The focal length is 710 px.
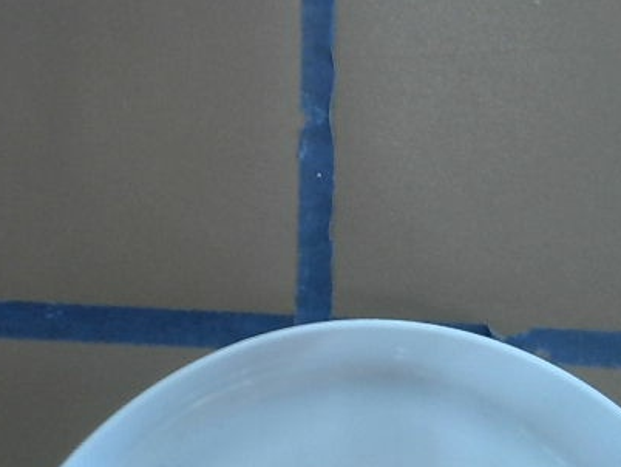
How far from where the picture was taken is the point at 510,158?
0.700ft

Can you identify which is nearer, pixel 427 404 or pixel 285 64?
pixel 427 404

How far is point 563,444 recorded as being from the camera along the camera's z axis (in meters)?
0.195

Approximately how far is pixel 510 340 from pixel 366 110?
0.254 feet

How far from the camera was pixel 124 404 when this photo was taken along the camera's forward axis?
0.639 feet

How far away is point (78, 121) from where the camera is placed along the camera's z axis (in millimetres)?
201

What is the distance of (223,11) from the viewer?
213mm

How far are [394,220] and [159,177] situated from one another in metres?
0.068

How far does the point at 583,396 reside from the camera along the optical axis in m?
0.194

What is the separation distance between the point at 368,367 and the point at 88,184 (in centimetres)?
9.2

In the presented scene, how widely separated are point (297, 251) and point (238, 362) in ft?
0.125

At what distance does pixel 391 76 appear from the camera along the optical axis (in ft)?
0.703

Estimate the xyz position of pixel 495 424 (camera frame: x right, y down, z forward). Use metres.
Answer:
(0.049, 0.051, 0.195)

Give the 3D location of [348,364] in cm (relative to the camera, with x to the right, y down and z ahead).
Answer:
(1.0, 3.5, 19.0)

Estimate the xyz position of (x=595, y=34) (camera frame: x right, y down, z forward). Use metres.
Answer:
(0.086, -0.061, 0.224)

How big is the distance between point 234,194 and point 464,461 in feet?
0.315

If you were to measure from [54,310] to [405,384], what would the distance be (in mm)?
99

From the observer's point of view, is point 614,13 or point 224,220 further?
point 614,13

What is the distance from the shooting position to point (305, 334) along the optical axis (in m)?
0.186

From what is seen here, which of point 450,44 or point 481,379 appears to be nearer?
point 481,379

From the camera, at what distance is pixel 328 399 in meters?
0.191
